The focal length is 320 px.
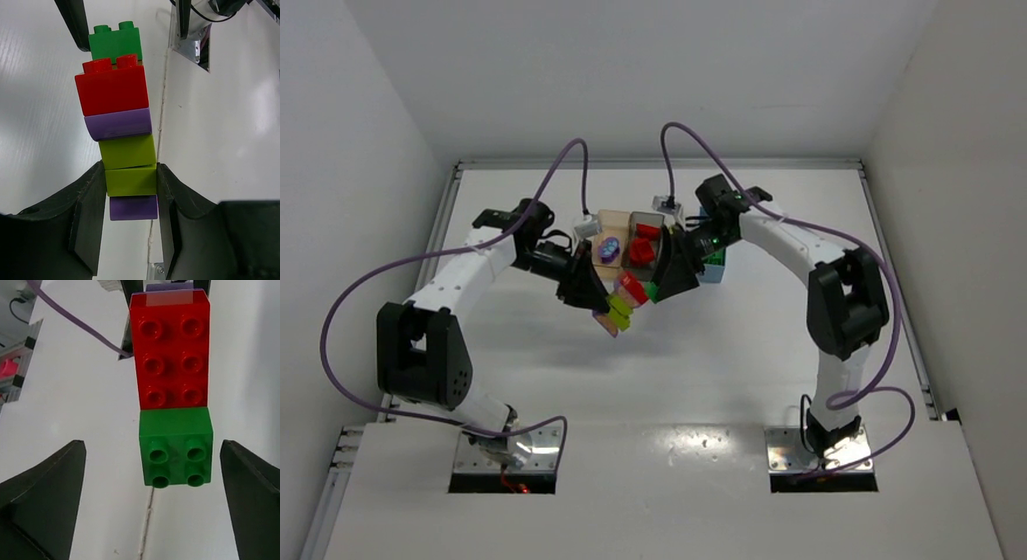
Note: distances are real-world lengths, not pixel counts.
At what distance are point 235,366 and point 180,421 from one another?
26.6cm

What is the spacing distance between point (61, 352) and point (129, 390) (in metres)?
0.294

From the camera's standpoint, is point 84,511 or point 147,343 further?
point 84,511

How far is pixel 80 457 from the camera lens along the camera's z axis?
0.146 meters

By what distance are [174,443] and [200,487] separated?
0.247 m

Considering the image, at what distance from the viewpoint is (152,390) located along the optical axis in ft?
0.462

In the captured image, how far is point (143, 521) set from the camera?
0.411m

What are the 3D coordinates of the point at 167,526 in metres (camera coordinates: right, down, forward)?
(0.033, 0.125, 0.385)

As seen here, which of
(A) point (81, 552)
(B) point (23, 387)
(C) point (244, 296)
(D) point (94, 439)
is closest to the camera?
(C) point (244, 296)

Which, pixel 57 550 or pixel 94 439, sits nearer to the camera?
pixel 57 550

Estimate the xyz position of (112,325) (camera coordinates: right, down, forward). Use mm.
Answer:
(-51, -178, 602)

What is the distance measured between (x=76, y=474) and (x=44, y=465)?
0.076ft

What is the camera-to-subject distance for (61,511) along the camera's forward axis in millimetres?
116

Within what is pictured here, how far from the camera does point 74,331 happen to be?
716 millimetres

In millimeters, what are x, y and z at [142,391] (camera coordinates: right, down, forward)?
(1, -13, 145)

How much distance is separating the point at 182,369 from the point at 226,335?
296 millimetres

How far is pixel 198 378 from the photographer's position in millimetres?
138

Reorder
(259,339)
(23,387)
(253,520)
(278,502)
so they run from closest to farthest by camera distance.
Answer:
(278,502) < (253,520) < (259,339) < (23,387)

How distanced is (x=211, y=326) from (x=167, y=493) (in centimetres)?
22.5

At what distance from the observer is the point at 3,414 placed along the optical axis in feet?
2.862

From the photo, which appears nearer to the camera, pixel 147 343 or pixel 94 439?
pixel 147 343

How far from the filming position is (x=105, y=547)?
0.445m

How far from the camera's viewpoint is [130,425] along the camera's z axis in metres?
0.482
